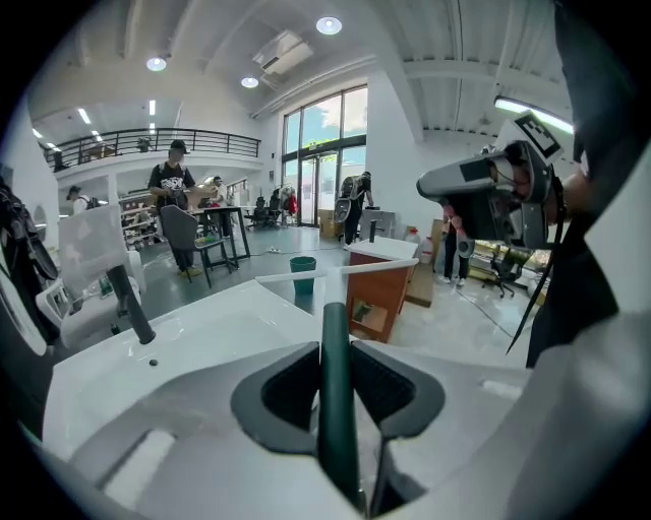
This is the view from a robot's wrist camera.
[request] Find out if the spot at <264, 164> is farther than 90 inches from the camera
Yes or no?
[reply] yes
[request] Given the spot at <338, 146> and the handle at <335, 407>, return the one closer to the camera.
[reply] the handle at <335, 407>
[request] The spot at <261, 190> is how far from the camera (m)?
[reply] 5.358 meters
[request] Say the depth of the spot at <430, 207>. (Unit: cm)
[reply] 269.4 centimeters
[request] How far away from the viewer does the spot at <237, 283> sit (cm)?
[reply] 137.5 centimeters
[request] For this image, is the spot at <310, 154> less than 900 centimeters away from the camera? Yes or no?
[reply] yes
